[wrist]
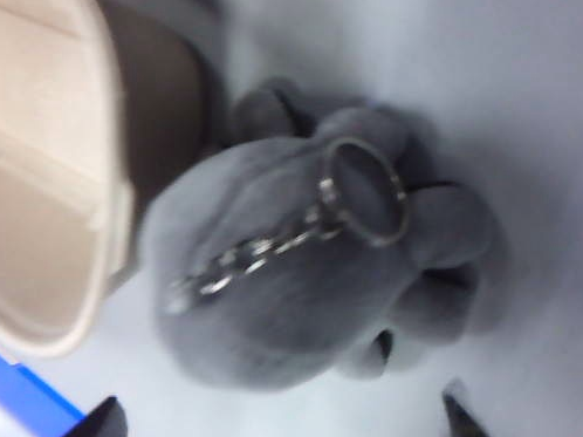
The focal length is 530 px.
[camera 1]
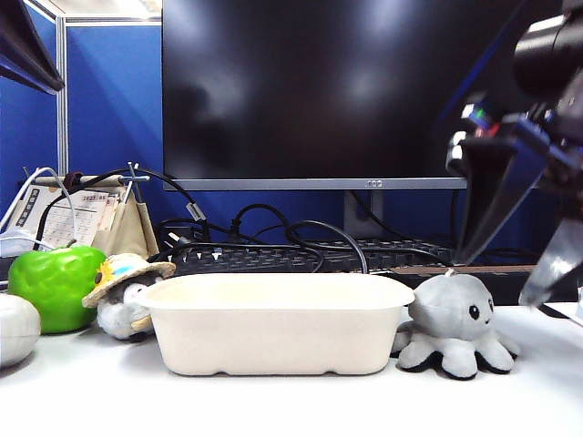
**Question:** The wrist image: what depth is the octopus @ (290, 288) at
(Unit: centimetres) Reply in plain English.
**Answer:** The octopus @ (290, 288) appears at a camera distance of 10.2 cm.

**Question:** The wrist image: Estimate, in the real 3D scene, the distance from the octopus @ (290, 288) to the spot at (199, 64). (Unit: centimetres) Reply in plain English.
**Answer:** A string stretched from the octopus @ (290, 288) to the spot at (199, 64) would measure 9.3 cm.

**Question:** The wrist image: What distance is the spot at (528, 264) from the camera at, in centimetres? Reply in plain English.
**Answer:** Measured from the camera, the spot at (528, 264) is 12.5 cm away.

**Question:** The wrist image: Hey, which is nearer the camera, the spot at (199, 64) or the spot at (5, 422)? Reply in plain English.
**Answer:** Of the spot at (199, 64) and the spot at (5, 422), the camera is closer to the spot at (199, 64).

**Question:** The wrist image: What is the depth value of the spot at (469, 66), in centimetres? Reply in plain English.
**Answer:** The depth at the spot at (469, 66) is 12.1 cm.

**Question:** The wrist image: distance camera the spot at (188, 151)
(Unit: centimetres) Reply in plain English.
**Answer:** The range from the camera to the spot at (188, 151) is 16.0 cm.

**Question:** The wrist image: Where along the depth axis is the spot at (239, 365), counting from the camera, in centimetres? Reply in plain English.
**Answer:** Relative to the camera, the spot at (239, 365) sits at a depth of 10.5 cm.

